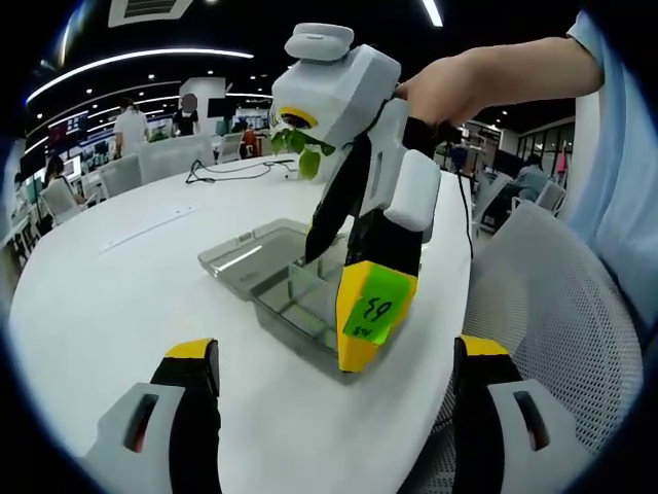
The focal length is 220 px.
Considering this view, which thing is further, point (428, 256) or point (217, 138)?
point (217, 138)

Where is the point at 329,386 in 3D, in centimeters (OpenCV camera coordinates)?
(-0.4, 11.7, 15.3)

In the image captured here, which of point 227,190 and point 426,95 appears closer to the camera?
point 426,95

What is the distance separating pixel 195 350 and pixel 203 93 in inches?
227.41

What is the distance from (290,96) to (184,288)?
9.95 inches

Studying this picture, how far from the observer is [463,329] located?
0.786 feet

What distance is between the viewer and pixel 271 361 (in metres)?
0.168

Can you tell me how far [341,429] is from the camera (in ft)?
0.392

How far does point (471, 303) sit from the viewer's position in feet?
0.900

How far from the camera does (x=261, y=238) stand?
12.04 inches

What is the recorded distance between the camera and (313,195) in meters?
0.583

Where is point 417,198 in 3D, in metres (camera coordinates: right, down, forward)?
(0.033, -0.019, 0.081)

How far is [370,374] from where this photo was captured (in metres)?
0.166

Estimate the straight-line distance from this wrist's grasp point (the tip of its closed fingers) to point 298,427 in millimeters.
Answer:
82

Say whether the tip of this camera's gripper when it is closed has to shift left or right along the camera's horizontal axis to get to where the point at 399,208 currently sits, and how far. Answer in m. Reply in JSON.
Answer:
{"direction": "right", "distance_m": 0.022}

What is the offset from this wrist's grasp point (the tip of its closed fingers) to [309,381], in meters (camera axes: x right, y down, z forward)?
(-0.024, 0.055, 0.041)

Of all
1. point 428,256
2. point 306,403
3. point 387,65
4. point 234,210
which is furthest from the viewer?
point 234,210

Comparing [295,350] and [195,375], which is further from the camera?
[295,350]

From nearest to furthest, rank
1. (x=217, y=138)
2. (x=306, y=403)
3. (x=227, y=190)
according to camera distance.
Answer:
1. (x=306, y=403)
2. (x=227, y=190)
3. (x=217, y=138)

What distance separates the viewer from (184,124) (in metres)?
2.509

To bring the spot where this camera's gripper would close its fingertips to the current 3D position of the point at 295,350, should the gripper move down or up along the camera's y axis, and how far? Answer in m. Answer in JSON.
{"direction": "down", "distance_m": 0.038}

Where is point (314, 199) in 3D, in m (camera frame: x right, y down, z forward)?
(-0.053, -0.121, 0.550)

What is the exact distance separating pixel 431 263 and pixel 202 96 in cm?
571.2

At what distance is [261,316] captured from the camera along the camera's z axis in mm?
186

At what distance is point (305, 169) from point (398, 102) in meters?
0.595

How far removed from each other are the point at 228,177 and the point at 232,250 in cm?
59.6

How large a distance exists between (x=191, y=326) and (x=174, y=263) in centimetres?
13.7
